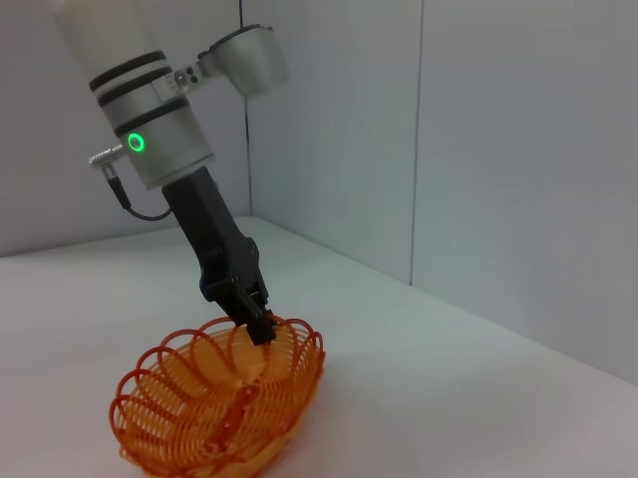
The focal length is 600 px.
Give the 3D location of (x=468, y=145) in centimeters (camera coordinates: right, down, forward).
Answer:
(13.2, -8.8, 56.2)

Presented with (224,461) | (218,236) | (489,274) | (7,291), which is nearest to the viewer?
(224,461)

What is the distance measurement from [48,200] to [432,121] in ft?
1.70

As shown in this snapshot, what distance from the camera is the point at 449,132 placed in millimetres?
579

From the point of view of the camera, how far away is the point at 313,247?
808 mm

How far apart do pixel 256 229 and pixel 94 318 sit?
33.5 cm

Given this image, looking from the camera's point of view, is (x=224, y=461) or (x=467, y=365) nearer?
(x=224, y=461)

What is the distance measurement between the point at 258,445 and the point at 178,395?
8.1 cm

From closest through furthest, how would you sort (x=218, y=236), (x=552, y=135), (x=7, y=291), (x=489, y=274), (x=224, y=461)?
(x=224, y=461), (x=218, y=236), (x=552, y=135), (x=489, y=274), (x=7, y=291)

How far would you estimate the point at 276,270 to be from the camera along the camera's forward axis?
72.4 centimetres

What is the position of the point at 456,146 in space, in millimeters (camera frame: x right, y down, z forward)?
(124, -89, 574)

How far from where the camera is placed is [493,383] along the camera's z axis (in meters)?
0.47

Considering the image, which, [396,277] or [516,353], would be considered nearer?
[516,353]

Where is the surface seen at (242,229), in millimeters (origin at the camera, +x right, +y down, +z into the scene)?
(-124, -16, 898)

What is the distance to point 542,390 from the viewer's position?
1.521 ft

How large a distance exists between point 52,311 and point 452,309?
0.41 m

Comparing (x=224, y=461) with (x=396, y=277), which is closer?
(x=224, y=461)

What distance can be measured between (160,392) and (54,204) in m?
0.48

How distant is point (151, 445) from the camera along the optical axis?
1.229ft

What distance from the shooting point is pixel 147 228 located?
0.89 m

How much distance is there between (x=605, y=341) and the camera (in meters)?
0.49

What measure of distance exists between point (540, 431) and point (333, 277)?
32.9cm

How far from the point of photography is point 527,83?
0.50 meters
